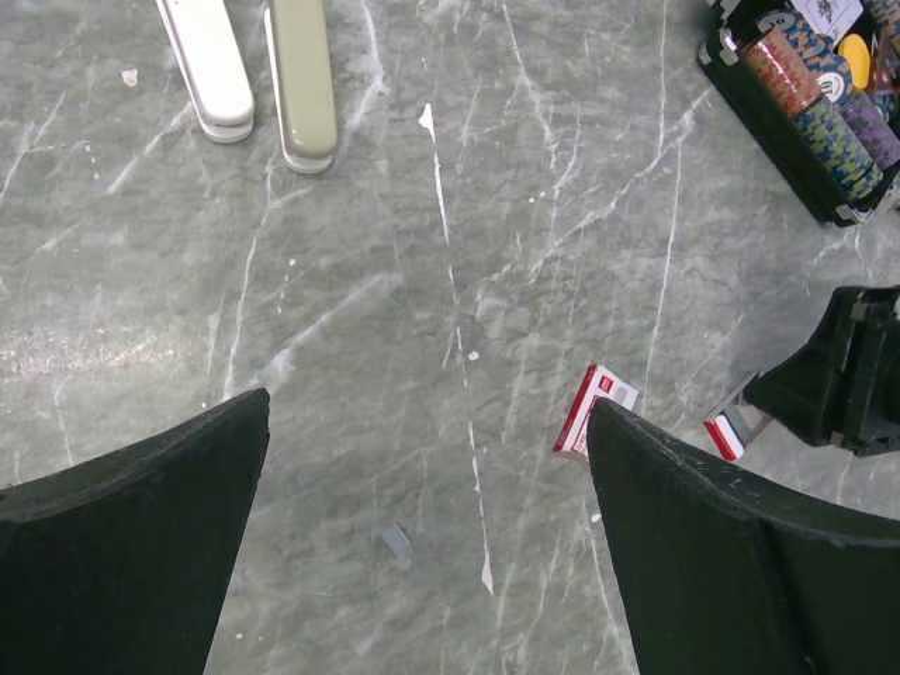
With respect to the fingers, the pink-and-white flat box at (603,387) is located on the right.
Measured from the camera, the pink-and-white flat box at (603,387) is 15 inches away.
